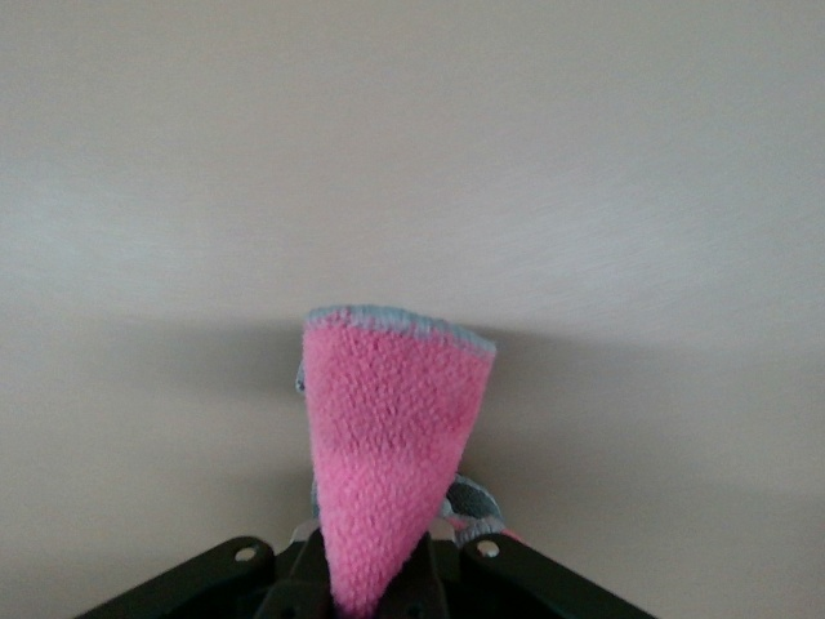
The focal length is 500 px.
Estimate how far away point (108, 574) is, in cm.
21.9
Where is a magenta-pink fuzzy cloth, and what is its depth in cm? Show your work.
Position in the image: (396, 379)
Edges: (334, 594), (407, 312)
Size in the image = sqrt((407 - 334)**2 + (594 - 312)**2) = 291 px
True size ~ 5.6 cm
Distance = focal length * true size / size in the image = 500 * 5.6 / 291 = 9.6 cm
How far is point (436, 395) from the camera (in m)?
0.106
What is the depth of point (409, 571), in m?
0.097
